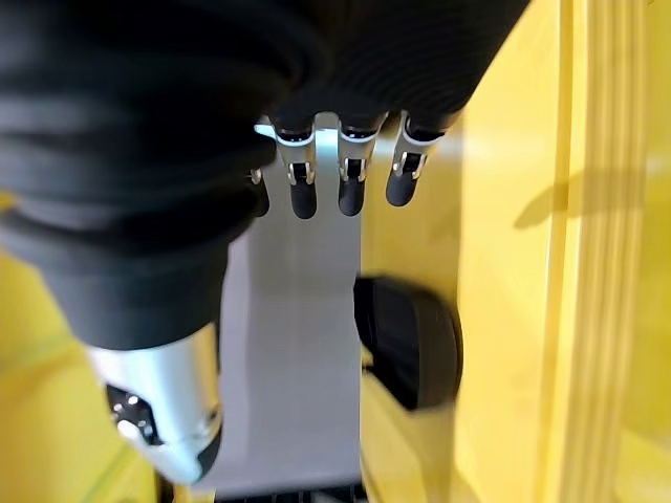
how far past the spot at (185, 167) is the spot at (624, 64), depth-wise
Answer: 5.1 inches
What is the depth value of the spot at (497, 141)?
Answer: 10.1 inches
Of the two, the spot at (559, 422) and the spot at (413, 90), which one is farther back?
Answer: the spot at (559, 422)
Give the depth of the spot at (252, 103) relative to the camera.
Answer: 2.1 inches
